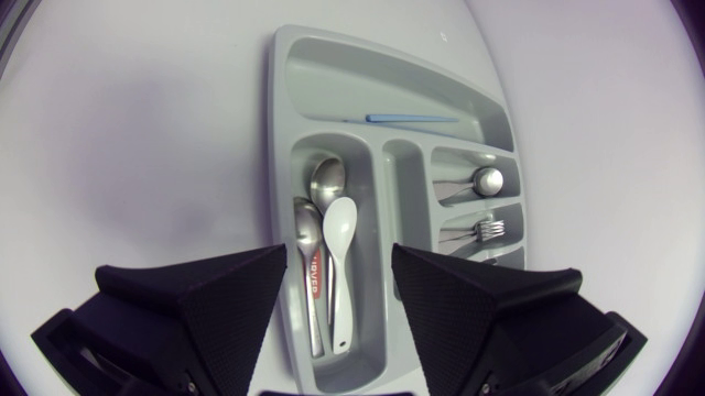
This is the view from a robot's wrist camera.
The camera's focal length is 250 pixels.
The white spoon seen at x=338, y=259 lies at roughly 180 millimetres from the camera.
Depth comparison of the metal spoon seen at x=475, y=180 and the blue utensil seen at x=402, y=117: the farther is the metal spoon.
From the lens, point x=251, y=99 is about 171 millimetres away.
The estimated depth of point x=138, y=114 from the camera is 122 millimetres.
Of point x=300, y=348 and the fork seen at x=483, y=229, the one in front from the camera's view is point x=300, y=348.
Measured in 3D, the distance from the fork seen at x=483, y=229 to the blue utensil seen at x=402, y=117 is 194 millimetres.
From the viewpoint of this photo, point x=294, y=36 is 160 millimetres away.
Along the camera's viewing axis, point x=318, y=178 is 176 millimetres out.
